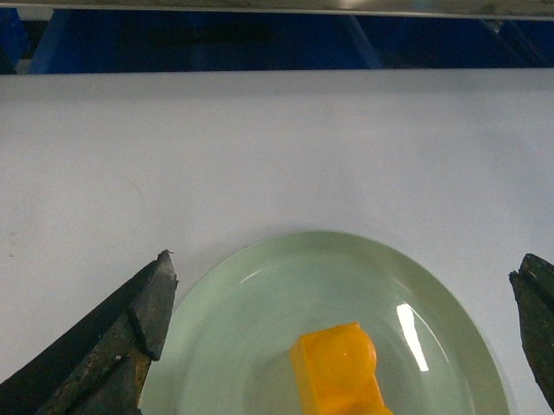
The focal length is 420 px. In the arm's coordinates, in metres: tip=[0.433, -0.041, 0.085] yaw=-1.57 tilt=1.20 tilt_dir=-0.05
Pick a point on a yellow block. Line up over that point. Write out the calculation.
Yellow block: pixel (343, 374)
Where the gripper would land: (287, 393)
Error right in the image ≈ 0.019 m
Error up in the image ≈ -0.002 m
Image right, in the arm's axes = (cos(yaw), sin(yaw)) = (cos(-1.57), sin(-1.57)) = (0.001, -1.000)
Image up, in the arm's axes = (-sin(yaw), cos(yaw)) = (1.000, 0.001)
Move = error right · image right + error up · image up = 0.019 · (0.001, -1.000) + (-0.002) · (1.000, 0.001) = (-0.002, -0.019) m
Goal = tip + move = (0.433, -0.041) + (-0.002, -0.019) = (0.431, -0.060) m
Distance to move = √((-0.002)² + (-0.019)²) = 0.019 m
Already lined up (within 0.02 m)? 0.019 < 0.02, so yes
